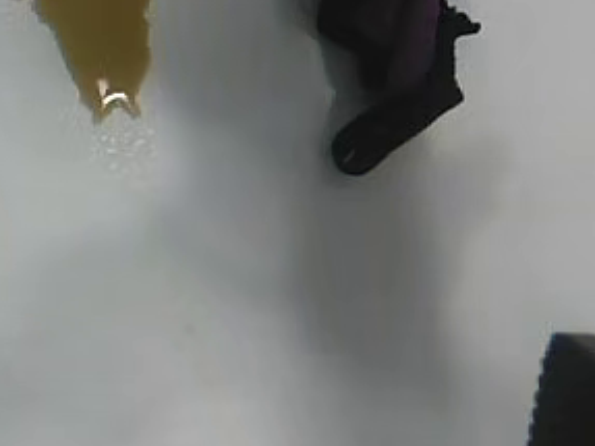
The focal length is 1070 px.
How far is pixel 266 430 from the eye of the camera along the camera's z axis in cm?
36.8

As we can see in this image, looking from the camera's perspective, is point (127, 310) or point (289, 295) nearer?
point (127, 310)

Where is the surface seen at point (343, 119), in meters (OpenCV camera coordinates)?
(0.016, -0.037, 0.387)

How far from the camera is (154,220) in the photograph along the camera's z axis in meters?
0.34

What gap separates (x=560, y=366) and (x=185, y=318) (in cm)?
23.5

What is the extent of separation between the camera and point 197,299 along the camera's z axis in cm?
35.1

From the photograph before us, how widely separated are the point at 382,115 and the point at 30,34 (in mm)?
131

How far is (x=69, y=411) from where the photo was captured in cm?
32.1

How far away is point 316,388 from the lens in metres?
0.38

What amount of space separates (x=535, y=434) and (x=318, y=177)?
25.4 centimetres

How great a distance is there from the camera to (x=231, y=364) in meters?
0.36

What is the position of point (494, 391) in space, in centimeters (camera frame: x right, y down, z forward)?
(7.6, 6.5, 43.7)

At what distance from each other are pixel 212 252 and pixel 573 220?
178mm

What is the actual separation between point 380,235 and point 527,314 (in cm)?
8.4

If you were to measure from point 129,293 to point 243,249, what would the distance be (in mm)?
46

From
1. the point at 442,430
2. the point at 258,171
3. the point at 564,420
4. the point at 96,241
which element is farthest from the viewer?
the point at 442,430

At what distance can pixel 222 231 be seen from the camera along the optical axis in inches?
14.03

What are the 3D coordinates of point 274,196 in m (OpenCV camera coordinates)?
(-0.008, -0.009, 0.369)

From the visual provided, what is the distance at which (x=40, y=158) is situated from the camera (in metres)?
0.32

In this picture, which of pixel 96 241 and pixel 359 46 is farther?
pixel 359 46

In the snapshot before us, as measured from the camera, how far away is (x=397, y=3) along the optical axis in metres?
0.37

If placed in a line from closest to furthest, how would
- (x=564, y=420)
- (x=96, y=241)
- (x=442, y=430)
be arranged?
(x=564, y=420) < (x=96, y=241) < (x=442, y=430)

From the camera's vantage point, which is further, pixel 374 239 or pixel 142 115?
pixel 374 239
